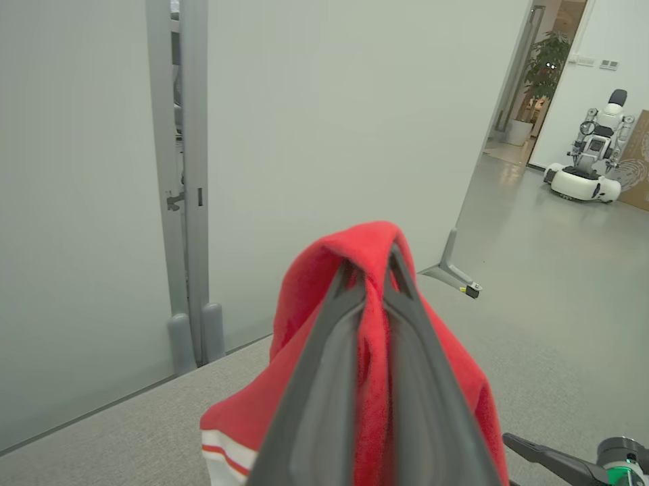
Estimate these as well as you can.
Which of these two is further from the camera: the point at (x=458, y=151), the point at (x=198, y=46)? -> the point at (x=458, y=151)
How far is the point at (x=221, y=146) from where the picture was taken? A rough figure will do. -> roughly 57 cm
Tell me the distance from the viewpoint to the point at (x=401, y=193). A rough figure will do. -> roughly 92 cm
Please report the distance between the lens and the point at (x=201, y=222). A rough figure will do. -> roughly 62 cm
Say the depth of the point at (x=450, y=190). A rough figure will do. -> roughly 107 cm
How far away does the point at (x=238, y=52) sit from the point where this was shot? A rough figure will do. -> roughly 52 cm
